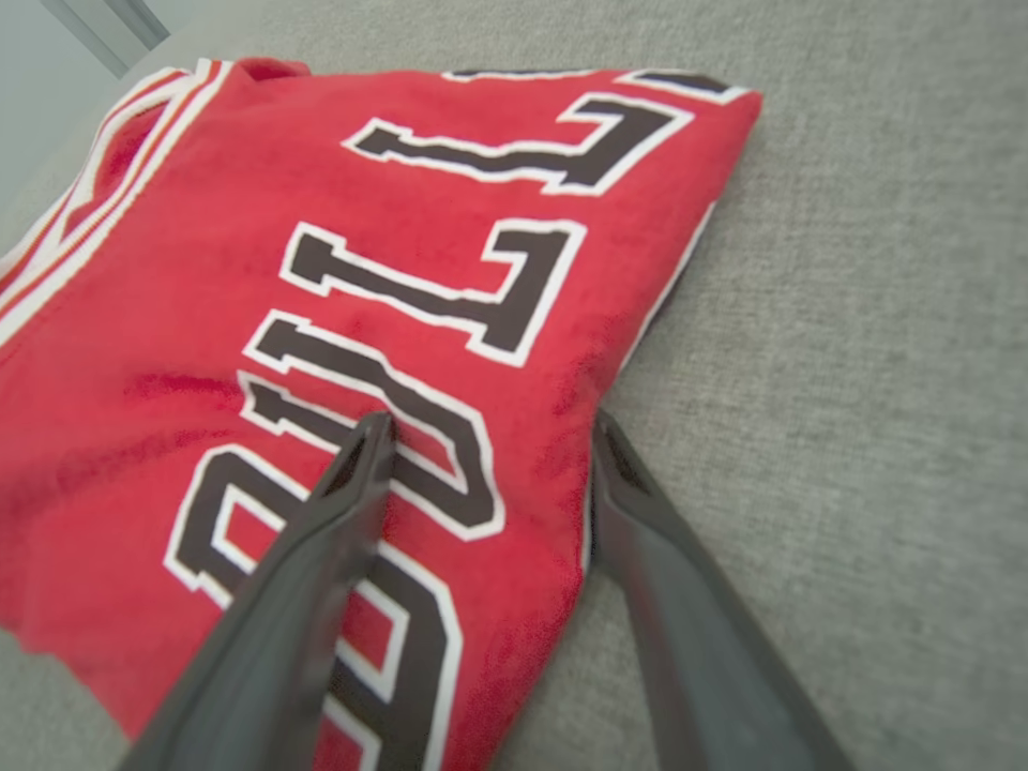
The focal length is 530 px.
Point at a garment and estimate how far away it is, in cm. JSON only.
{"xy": [209, 320], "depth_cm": 11.6}
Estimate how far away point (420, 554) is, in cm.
8.5
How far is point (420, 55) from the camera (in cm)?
18.6
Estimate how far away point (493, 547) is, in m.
0.084
